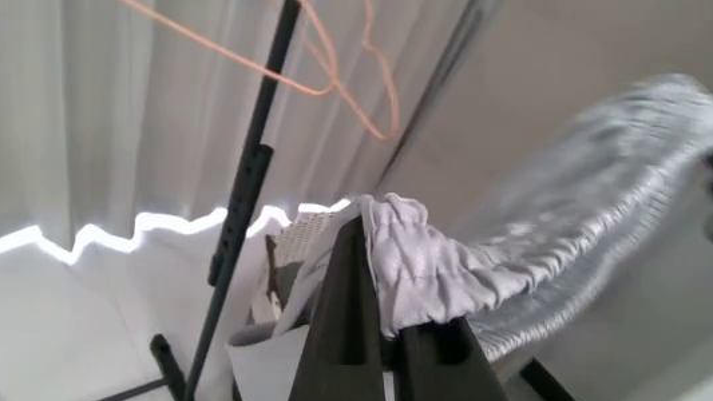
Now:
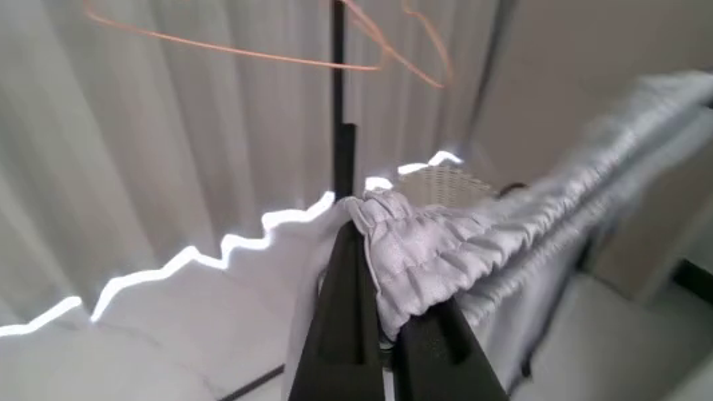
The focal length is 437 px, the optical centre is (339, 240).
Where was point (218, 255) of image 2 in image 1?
[69, 246]
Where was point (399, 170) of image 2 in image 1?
[299, 207]
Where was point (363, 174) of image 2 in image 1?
[262, 200]
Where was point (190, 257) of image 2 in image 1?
[30, 239]
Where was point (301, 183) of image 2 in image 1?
[193, 191]
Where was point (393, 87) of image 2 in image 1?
[316, 122]
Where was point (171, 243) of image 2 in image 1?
[9, 217]
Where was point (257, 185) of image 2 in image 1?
[140, 179]
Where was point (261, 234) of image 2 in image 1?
[130, 235]
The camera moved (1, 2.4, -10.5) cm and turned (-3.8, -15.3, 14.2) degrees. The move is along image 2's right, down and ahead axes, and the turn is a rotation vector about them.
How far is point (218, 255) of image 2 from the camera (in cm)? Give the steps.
In image 1: (69, 246)
Lens distortion: small
With the camera's turn undone = (69, 246) rotated by (3.8, 15.3, -14.2) degrees = (215, 263)
Parallax in y = 263 - 255 = 8 px, too small to triangulate
Depth ~ 150.0 cm
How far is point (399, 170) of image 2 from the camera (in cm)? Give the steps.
In image 1: (299, 207)
Lens distortion: small
With the camera's turn undone = (299, 207) rotated by (3.8, 15.3, -14.2) degrees = (405, 174)
Parallax in x = 405 - 399 = 6 px, too small to triangulate
Depth ~ 182.6 cm
